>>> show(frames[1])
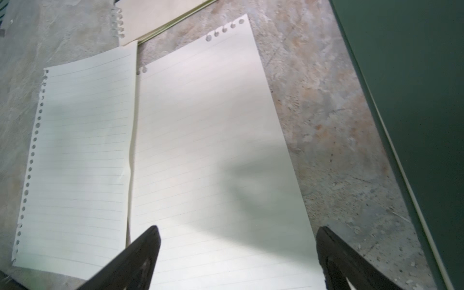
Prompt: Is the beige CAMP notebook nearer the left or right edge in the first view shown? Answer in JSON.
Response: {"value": "left"}

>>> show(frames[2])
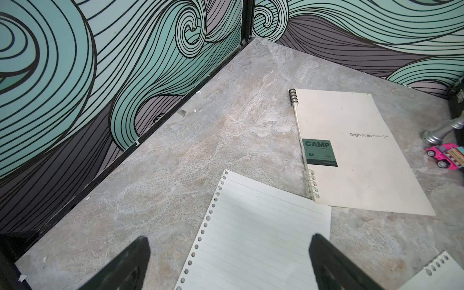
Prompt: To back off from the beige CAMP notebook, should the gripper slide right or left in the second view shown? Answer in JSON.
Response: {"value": "left"}

